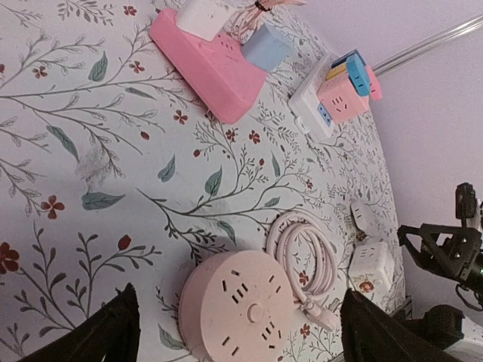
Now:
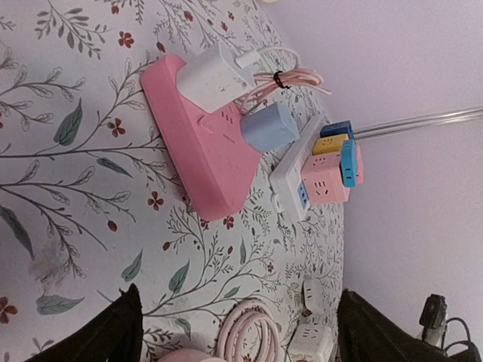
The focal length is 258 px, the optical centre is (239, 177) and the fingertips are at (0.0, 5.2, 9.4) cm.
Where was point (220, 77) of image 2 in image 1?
[205, 6]
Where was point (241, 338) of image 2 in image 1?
[290, 249]
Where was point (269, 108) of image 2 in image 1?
[260, 30]
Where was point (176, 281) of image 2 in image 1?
[212, 185]
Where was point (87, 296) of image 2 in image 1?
[127, 193]
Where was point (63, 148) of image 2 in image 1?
[97, 83]
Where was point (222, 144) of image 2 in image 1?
[225, 60]
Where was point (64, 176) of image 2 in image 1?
[100, 102]
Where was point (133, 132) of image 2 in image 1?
[151, 69]
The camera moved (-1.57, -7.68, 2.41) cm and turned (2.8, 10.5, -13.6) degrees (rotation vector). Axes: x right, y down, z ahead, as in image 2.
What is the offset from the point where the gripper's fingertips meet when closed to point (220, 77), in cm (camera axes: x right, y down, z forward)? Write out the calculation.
In image 1: (205, 6)
Lens distortion: too large to triangulate
Estimated depth: about 16.3 cm
Right of the camera: about -1.2 cm
Down from the camera: about -6.7 cm
From the fingertips = (right, down, depth) - fingertips = (-1.2, -6.7, 16.3) - (0.0, 5.2, 9.4) = (-1.2, -11.9, 6.9) cm
If I closed now, would that point be between the fingertips? no
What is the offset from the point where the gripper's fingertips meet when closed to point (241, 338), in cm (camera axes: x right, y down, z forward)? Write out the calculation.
In image 1: (290, 249)
Lens distortion: too large to triangulate
Estimated depth: about 24.1 cm
Right of the camera: about 0.2 cm
Down from the camera: about 17.4 cm
From the fingertips = (right, down, depth) - fingertips = (0.2, 17.4, 24.1) - (0.0, 5.2, 9.4) = (0.2, 12.2, 14.7) cm
If I closed now, would that point be between the fingertips? no
